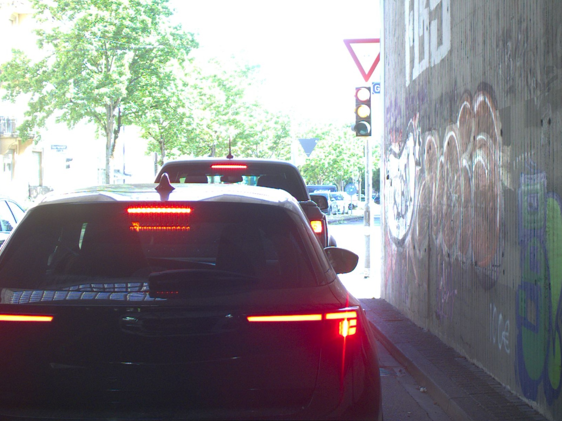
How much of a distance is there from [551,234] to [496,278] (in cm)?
171

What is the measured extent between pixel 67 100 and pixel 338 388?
53.8 m

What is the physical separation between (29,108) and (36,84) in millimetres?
8882

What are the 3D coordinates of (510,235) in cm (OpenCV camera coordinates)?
(165, 18, 866)

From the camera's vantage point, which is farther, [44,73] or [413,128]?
[44,73]

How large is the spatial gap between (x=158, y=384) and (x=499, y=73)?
17.9 feet

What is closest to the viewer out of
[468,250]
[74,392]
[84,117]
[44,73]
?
[74,392]

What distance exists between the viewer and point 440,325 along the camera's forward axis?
1185 cm

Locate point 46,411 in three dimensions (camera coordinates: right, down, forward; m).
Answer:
(-0.85, 0.72, 4.33)

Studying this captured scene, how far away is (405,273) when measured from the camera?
14176 mm

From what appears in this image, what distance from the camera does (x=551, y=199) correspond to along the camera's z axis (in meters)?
7.48

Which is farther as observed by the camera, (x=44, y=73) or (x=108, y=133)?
(x=108, y=133)

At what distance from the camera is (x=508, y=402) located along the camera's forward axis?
8159 millimetres

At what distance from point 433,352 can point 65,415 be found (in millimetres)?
6902

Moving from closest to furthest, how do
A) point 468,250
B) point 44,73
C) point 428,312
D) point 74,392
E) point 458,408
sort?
1. point 74,392
2. point 458,408
3. point 468,250
4. point 428,312
5. point 44,73

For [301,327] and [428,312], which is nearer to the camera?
[301,327]

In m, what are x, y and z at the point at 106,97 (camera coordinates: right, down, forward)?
(-7.82, -5.04, 53.80)

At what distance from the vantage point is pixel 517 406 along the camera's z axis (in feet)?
26.5

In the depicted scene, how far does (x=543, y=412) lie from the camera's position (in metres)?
7.67

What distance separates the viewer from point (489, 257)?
945cm

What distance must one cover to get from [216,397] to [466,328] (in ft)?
21.0

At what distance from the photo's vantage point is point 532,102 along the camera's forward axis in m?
7.98

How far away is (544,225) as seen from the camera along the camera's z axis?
765 centimetres
